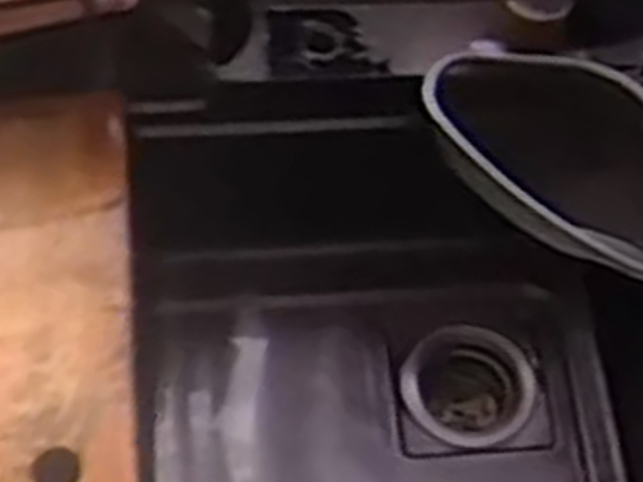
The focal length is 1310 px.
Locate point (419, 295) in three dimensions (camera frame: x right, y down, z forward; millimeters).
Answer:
(81, 45, 1089)

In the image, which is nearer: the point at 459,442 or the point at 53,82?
the point at 53,82

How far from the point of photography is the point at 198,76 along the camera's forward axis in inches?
35.18

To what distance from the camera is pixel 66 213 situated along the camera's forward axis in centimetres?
87.4

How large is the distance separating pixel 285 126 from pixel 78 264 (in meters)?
0.206

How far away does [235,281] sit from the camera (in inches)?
42.15

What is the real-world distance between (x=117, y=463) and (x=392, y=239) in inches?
14.96

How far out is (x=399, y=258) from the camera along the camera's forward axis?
1.080 meters

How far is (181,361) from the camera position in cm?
134.3

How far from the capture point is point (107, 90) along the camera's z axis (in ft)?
2.937

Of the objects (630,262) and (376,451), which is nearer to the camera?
(630,262)

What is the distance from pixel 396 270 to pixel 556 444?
0.629 ft

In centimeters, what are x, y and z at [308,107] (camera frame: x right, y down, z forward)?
(-0.9, -9.5, 94.0)

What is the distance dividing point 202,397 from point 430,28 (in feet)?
1.854

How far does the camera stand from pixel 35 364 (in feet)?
2.589

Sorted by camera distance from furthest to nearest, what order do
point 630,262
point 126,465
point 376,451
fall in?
point 376,451
point 630,262
point 126,465

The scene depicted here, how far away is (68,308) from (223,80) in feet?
0.656

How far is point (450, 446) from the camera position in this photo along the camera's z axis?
1.023 meters

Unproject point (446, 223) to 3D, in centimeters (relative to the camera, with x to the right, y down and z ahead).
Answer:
(10.0, -1.4, 106.1)

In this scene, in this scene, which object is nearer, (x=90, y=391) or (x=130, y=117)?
(x=90, y=391)

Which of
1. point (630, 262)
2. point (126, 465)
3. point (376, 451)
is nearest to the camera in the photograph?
point (126, 465)

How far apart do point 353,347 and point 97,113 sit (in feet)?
1.015

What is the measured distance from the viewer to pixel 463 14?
93.2cm
